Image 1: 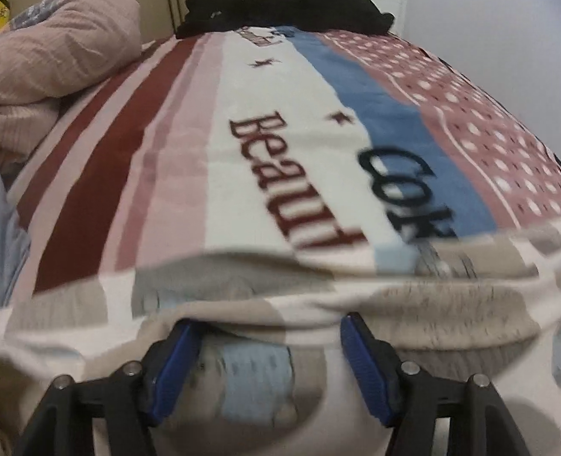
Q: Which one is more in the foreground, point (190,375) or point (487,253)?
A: point (190,375)
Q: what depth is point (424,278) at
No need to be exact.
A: 12 centimetres
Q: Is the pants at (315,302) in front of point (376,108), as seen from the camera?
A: yes
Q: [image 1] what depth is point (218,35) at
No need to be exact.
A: 56 centimetres
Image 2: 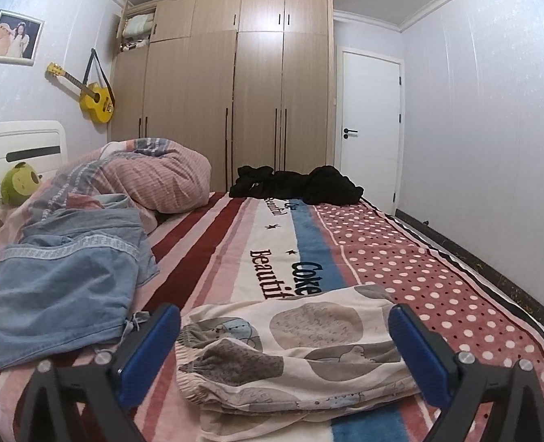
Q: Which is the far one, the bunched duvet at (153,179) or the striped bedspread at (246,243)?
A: the bunched duvet
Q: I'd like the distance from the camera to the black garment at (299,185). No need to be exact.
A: 118 centimetres
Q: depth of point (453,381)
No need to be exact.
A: 5 centimetres
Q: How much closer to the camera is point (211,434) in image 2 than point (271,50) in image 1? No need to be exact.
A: 24 centimetres
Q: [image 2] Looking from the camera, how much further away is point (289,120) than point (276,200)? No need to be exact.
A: 87 centimetres
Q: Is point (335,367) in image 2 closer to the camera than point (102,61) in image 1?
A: yes
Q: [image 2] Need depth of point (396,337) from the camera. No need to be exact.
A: 9 centimetres
